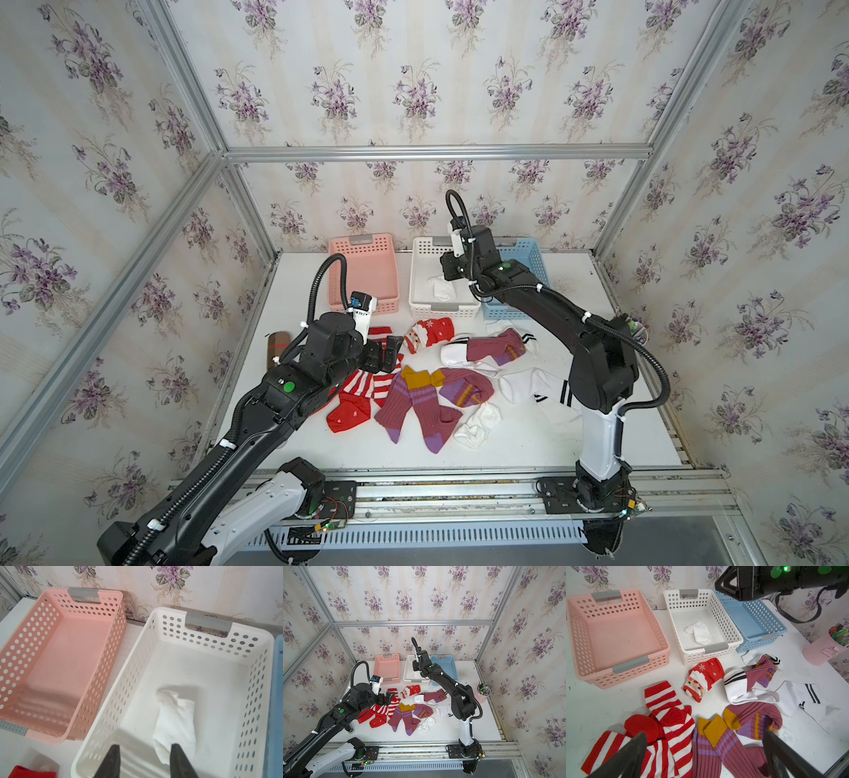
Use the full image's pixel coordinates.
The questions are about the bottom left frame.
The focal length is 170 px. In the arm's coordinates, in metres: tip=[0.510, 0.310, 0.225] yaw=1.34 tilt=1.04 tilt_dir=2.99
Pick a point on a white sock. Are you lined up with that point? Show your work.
White sock: pixel (176, 723)
Spot straight below the gripper: (161, 767)
Gap right in the image: about 0.028 m
Gap up in the image: about 0.054 m
Image right, in the arm's axes = (cos(yaw), sin(yaw)) = (cos(1.34), sin(1.34)) = (0.229, 0.973)
Image up, in the arm's axes = (-sin(yaw), cos(yaw)) = (-0.973, 0.229)
Move = gap right * image right + gap up * image up = 0.028 * (0.229, 0.973) + 0.054 * (-0.973, 0.229) = (-0.046, 0.040) m
New position = tip + move = (0.510, 0.310) + (-0.046, 0.040) = (0.464, 0.350) m
Length of the move = sqrt((-0.046)^2 + 0.040^2) = 0.061 m
Lined up (within 0.02 m)? 0.061 >= 0.02, so no
